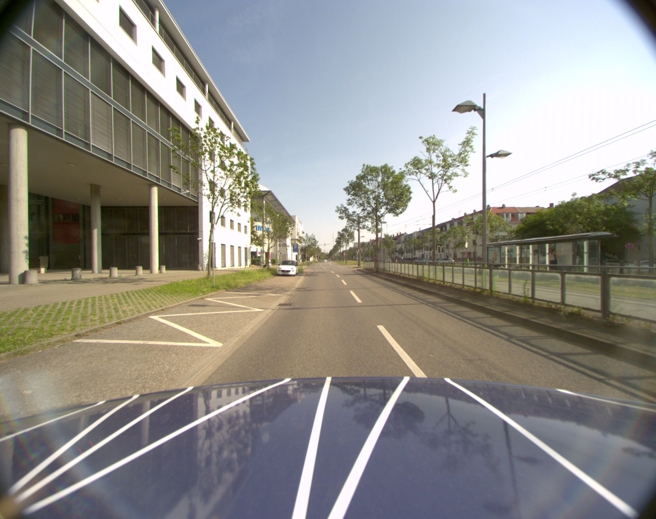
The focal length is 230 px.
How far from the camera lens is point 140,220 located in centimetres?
2525

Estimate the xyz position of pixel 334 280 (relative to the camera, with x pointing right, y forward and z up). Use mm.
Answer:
(420, 17933, -1463)

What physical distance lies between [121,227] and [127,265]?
4189mm

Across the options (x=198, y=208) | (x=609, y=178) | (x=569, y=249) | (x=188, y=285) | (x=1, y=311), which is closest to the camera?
(x=1, y=311)

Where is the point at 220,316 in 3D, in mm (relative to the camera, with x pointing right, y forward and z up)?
(-3281, 6920, -1640)

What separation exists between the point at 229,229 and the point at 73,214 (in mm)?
15779

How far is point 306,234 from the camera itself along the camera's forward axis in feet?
210

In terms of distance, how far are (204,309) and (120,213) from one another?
26.6 meters

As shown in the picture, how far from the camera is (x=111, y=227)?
25.3 metres

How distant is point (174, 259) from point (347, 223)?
19.5 meters

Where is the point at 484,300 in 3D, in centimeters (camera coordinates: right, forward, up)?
(474, 704, -117)

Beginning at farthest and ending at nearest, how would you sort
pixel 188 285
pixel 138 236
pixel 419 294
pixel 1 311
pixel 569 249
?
pixel 138 236, pixel 569 249, pixel 188 285, pixel 419 294, pixel 1 311

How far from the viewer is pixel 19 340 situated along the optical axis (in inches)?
168

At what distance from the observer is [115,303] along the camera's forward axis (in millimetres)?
7434

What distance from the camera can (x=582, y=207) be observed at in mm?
24823

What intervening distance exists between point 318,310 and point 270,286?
23.7ft

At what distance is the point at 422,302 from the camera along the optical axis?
845cm

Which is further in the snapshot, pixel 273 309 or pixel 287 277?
pixel 287 277

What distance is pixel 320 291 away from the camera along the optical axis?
12.5m

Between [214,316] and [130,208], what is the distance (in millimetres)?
26944

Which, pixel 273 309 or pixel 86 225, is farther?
pixel 86 225

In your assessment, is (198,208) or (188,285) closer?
(188,285)

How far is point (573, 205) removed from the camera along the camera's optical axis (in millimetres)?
25562
